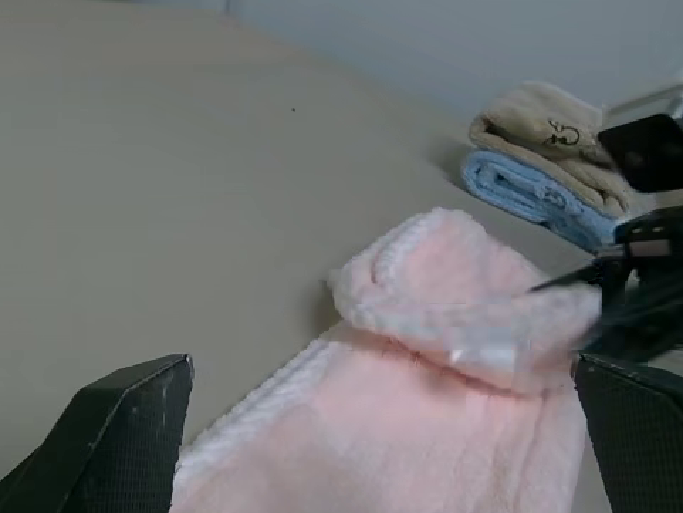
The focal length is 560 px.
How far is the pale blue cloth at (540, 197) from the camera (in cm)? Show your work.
Physical size ≈ 4.0 cm
Edges: (530, 219), (550, 178)
Apparent size = sqrt((550 - 530)^2 + (219 - 178)^2) = 46 px
Distance = focal length * physical size / apparent size = 560 * 4.0 / 46 = 48.7 cm
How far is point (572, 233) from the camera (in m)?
0.486
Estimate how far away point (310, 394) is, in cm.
20.9
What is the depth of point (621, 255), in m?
0.255
